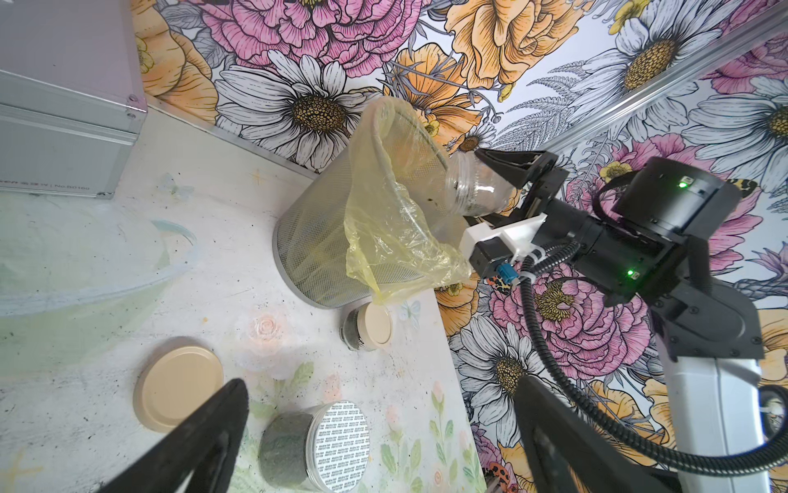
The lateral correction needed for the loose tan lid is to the left.
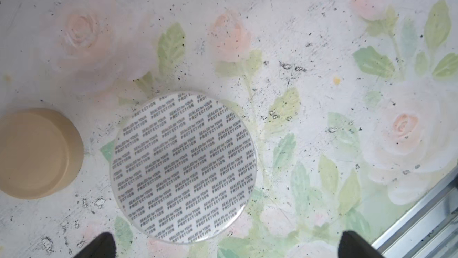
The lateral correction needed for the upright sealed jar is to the left.
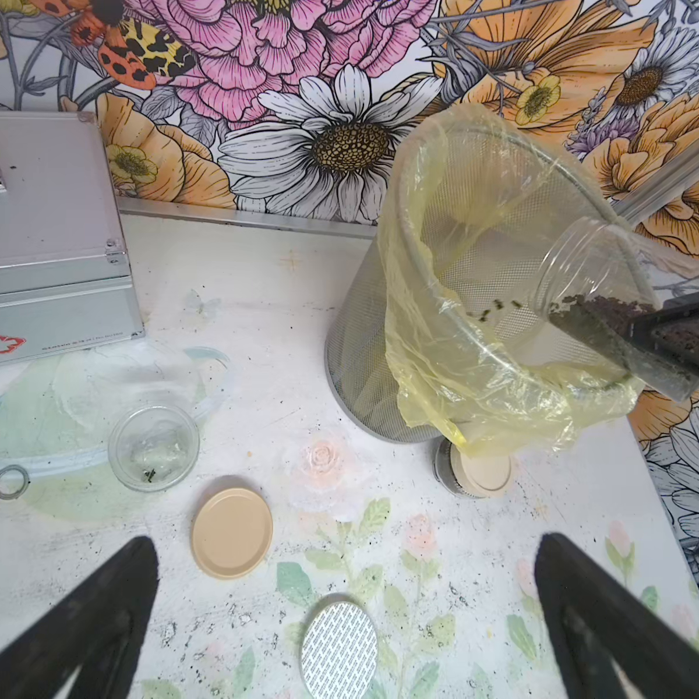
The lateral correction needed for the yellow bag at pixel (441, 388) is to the right.
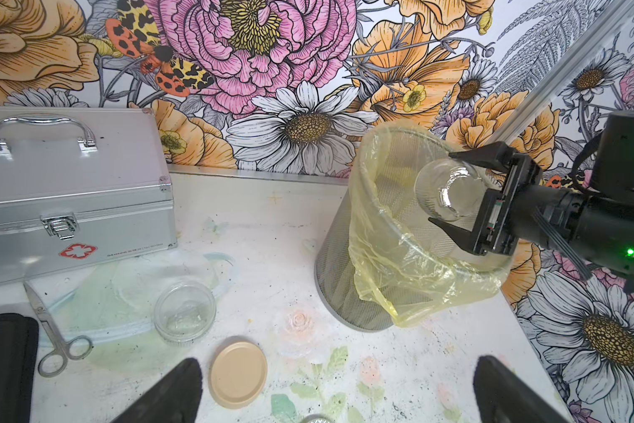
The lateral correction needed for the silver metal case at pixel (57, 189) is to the left.
